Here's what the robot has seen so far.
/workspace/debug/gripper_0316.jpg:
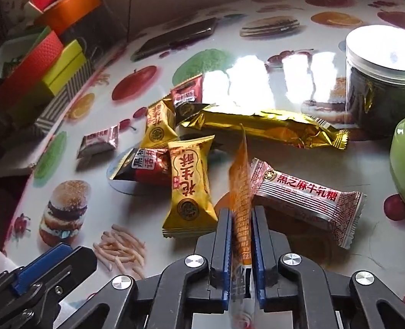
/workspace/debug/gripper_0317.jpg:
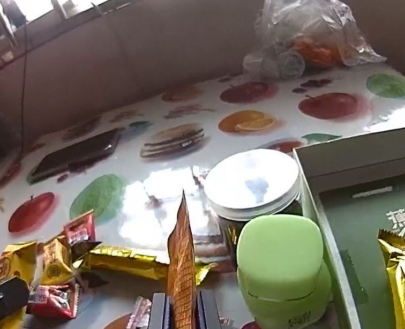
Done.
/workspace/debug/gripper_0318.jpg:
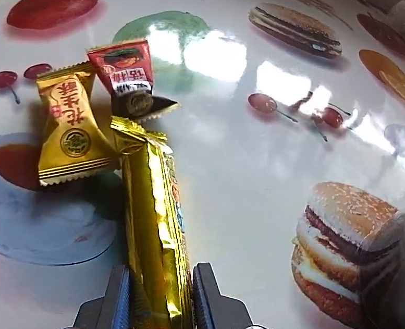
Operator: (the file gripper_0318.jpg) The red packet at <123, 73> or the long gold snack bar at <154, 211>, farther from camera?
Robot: The red packet is deeper.
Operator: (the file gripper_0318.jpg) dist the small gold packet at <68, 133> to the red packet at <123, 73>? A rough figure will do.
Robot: It's about 5 centimeters.
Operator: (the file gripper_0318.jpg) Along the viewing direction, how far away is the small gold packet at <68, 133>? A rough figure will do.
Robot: It's 14 centimeters away.
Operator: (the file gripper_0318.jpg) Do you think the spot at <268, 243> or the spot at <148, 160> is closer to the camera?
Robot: The closer one is the spot at <148, 160>.
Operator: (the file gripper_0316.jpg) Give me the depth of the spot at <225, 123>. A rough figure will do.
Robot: It's about 18 centimeters away.
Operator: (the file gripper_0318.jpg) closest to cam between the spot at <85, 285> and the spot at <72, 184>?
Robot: The closer one is the spot at <85, 285>.
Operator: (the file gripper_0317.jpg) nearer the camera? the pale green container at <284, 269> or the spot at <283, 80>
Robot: The pale green container at <284, 269> is the nearer one.
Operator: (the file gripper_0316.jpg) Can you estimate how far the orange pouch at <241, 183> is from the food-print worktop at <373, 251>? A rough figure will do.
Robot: Roughly 9 centimeters in a straight line.
